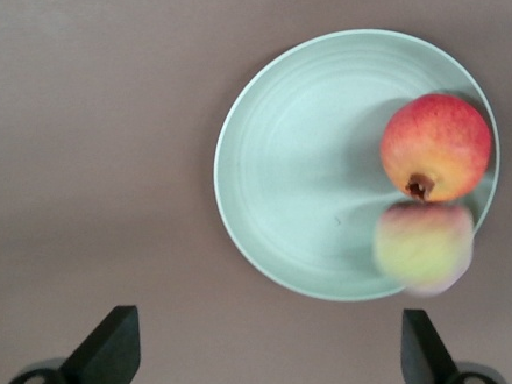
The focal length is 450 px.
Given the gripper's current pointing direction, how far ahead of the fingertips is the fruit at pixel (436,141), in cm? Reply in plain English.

Along where the gripper points, the separation between its tips and the fruit at pixel (436,141) is 14.1 centimetres.

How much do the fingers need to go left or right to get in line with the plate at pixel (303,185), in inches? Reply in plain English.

Centering the tool tip on the plate at pixel (303,185) calls for a sideways translation of 0.5 inches right.

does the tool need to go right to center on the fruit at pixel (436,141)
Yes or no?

yes

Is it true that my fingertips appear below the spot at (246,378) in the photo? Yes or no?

No.

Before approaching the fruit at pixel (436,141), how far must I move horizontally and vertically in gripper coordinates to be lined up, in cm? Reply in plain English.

In the end effector's frame, pointing the fingers straight at the fruit at pixel (436,141) calls for a shift of 10.0 centimetres right and 5.3 centimetres up.

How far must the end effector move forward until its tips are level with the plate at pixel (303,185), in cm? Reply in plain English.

The approach-axis offset between the TCP and the plate at pixel (303,185) is 21.3 centimetres.

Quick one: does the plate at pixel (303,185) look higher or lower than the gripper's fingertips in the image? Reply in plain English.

The plate at pixel (303,185) is higher in the image.

